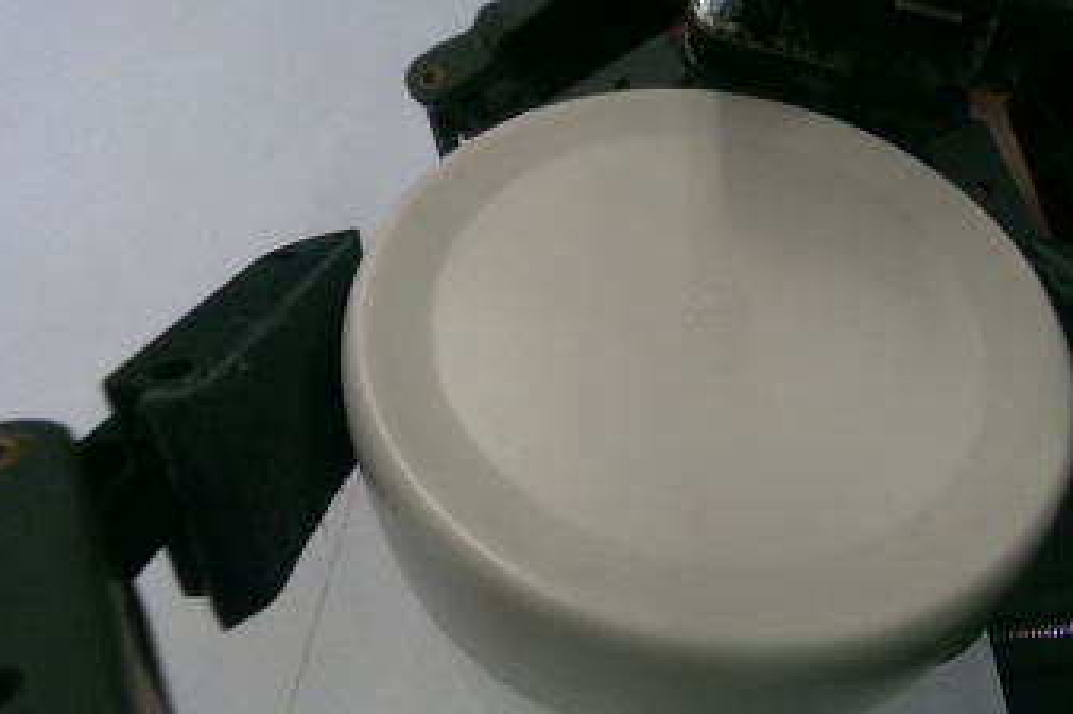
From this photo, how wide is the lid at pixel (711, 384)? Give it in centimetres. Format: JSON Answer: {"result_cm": 7.6}
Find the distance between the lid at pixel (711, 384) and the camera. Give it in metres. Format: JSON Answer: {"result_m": 0.072}
